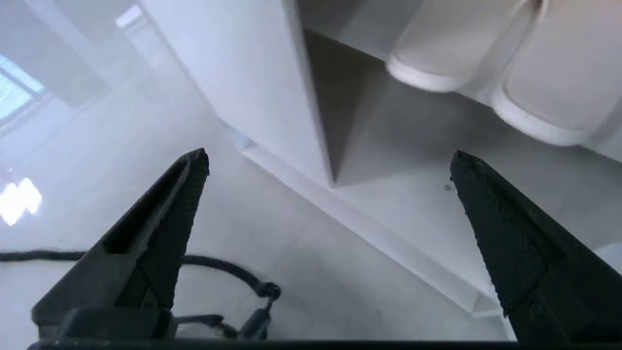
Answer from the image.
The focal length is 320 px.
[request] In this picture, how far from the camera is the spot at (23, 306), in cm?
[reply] 59.7 centimetres
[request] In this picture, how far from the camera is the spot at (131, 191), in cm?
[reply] 64.8 centimetres
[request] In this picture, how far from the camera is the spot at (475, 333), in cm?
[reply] 43.6 centimetres
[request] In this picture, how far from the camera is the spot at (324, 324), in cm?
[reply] 47.2 centimetres
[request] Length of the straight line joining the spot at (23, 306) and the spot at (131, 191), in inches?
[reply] 11.2 inches
